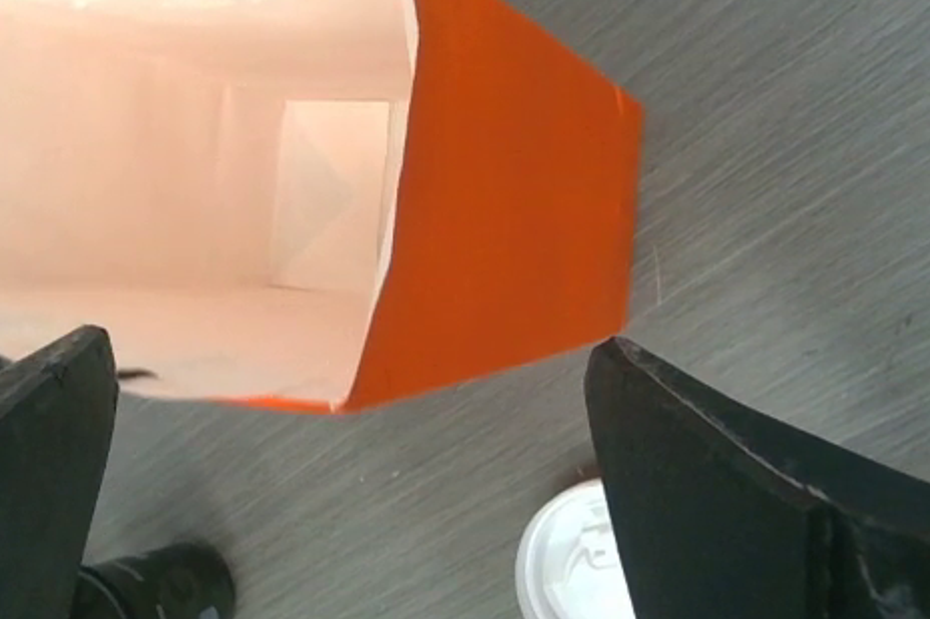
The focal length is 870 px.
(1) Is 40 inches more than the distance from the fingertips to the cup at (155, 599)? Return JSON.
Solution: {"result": true}
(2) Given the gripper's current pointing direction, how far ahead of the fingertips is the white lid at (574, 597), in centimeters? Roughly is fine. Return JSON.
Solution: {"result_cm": 5}
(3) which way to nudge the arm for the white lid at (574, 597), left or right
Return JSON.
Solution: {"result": "right"}
